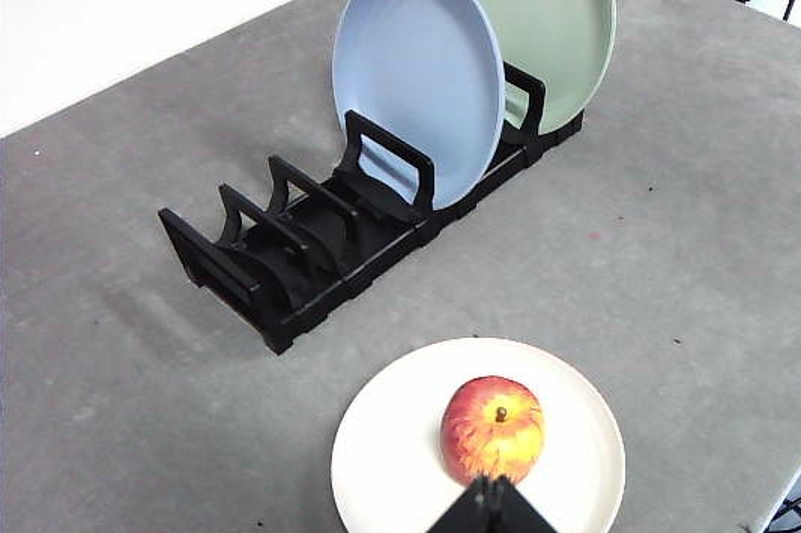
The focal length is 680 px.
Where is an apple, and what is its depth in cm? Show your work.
Location: (490, 428)
Opposite edges: (441, 431), (543, 431)
Size in pixels = 543 - 441 = 102 px
Physical size ~ 7.2 cm
Distance = focal length * physical size / size in pixels = 680 * 7.2 / 102 = 48.0 cm
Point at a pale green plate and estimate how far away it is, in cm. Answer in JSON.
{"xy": [558, 41], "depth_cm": 64.9}
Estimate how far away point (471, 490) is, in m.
0.122
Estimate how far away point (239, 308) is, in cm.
55.6
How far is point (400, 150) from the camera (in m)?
0.594
